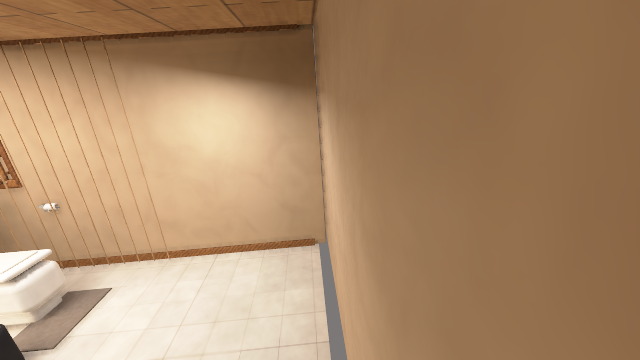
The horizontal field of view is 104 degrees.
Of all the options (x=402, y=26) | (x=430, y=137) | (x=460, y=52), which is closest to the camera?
(x=460, y=52)

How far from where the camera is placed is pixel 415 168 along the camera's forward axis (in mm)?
403

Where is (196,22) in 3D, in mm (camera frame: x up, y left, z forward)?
(1374, 1077, 2220)

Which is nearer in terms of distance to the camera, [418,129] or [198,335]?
[418,129]

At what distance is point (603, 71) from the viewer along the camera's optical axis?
14.2 cm

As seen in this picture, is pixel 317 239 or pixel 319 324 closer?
pixel 319 324

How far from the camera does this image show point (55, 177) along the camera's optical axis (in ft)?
9.351

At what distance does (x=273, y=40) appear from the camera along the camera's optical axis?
2.546 m

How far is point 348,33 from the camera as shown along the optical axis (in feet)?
2.804

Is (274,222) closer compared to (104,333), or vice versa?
(104,333)

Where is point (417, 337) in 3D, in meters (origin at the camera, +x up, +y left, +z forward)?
(-0.280, -0.173, 0.452)

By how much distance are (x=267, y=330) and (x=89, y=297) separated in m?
2.003

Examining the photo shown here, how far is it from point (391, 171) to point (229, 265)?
297.7cm

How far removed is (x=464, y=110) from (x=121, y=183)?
3597 mm

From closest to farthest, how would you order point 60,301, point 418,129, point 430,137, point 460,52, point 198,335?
point 460,52
point 430,137
point 418,129
point 198,335
point 60,301

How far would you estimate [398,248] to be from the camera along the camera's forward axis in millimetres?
517

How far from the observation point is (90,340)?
217.9 cm

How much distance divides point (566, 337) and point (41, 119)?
400.7 cm

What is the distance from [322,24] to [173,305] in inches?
110.71

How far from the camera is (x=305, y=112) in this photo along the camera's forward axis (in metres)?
2.791

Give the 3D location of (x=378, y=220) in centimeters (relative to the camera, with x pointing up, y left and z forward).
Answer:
(-10.5, -15.1, 65.8)

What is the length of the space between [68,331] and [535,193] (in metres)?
3.427

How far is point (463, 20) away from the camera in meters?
0.258
